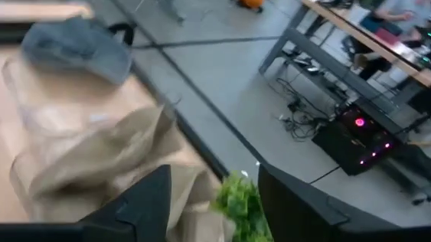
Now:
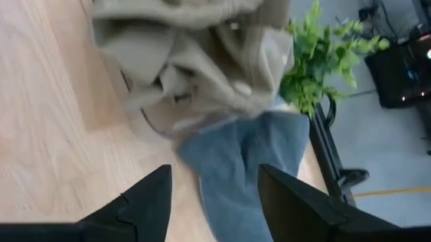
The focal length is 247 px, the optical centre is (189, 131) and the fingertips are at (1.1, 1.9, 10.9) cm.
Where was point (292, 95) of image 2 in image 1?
out of view
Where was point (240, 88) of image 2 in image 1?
out of view
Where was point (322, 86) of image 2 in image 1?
[266, 236]
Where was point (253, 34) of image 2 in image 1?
[188, 232]
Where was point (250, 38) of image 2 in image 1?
[187, 235]
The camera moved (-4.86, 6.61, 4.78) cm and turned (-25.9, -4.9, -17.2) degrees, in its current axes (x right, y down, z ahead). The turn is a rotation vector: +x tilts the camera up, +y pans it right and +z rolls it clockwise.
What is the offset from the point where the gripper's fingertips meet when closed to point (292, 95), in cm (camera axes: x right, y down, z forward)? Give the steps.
Match in image 1: out of view, so can't triangulate
Depth by eye ≈ 30.3 cm
Right of the camera = (x - centre x) · depth / focal length = (292 - 189) · 30.3 / 247 = 12.6 cm
Down from the camera = (y - centre y) · depth / focal length = (95 - 131) · 30.3 / 247 = -4.4 cm
Offset = (right, down, depth) - fingertips = (12.6, -4.4, 30.3) - (1.1, 1.9, 10.9) = (11.5, -6.3, 19.4) cm
Between the fingers? no
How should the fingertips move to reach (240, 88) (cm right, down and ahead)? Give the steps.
Match in image 1: out of view, so can't triangulate
Depth by eye ≈ 19.3 cm
Right of the camera = (x - centre x) · depth / focal length = (240 - 189) · 19.3 / 247 = 4.0 cm
Down from the camera = (y - centre y) · depth / focal length = (88 - 131) · 19.3 / 247 = -3.4 cm
Offset = (right, down, depth) - fingertips = (4.0, -3.4, 19.3) - (1.1, 1.9, 10.9) = (2.9, -5.3, 8.4) cm
Between the fingers? no
